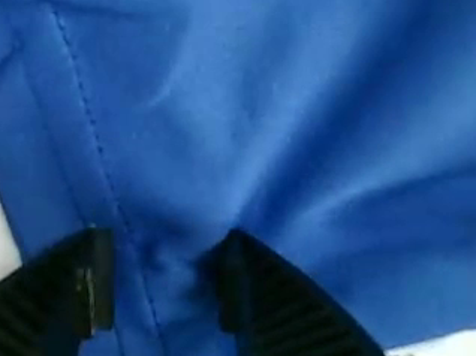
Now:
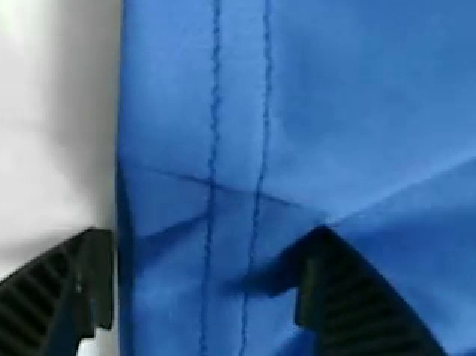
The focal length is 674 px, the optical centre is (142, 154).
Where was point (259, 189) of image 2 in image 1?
out of view
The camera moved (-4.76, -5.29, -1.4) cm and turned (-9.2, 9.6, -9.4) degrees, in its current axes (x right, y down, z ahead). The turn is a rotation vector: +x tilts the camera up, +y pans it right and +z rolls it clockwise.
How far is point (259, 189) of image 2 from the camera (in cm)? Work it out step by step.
Match in image 1: out of view, so can't triangulate
Estimated depth ~ 11.2 cm
